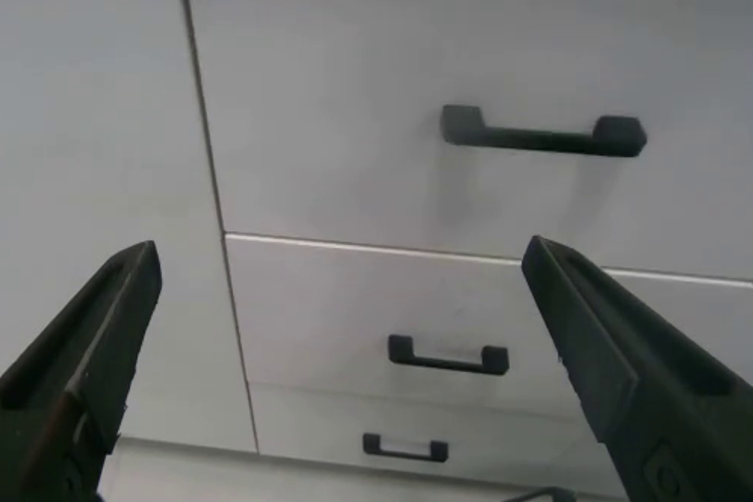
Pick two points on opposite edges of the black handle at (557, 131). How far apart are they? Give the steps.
Physical span ~ 10.3 cm
Edges: (440, 124), (647, 138)
Span in pixels = sqrt((647 - 440)**2 + (138 - 124)**2) = 207 px
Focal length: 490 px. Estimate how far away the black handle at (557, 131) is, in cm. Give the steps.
Distance = focal length * physical span / span in pixels = 490 * 10.3 / 207 = 24.4 cm
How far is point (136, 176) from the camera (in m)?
0.300
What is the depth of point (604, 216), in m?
0.293
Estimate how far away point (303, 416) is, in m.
0.563
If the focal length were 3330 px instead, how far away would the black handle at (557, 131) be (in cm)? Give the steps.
Distance = focal length * physical span / span in pixels = 3330 * 10.3 / 207 = 165.7 cm
